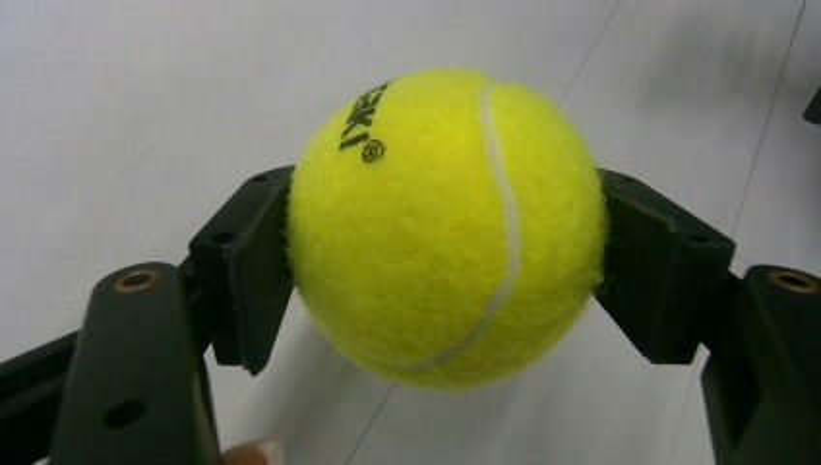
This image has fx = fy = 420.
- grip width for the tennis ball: 7cm
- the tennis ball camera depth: 7cm
